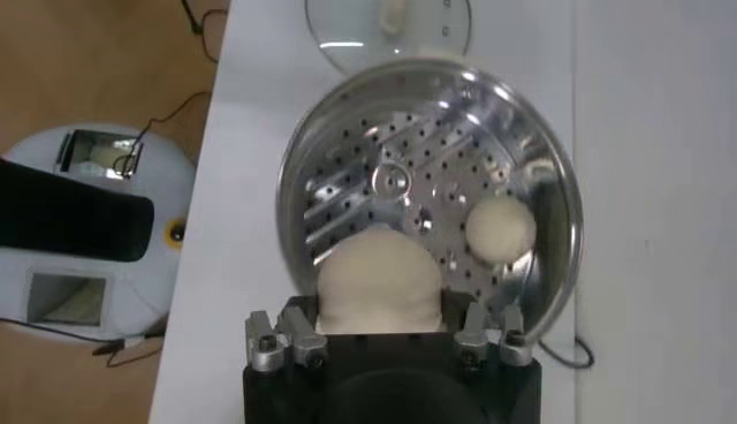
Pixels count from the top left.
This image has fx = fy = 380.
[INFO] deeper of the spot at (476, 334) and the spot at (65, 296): the spot at (65, 296)
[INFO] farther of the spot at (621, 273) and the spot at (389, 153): the spot at (621, 273)
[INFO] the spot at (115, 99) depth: 135.5 centimetres
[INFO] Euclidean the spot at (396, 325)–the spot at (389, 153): 25.0 centimetres
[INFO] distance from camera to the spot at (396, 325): 22.4 centimetres
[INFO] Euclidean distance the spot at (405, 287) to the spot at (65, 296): 116.2 centimetres
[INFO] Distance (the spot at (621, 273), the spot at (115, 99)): 160.8 centimetres
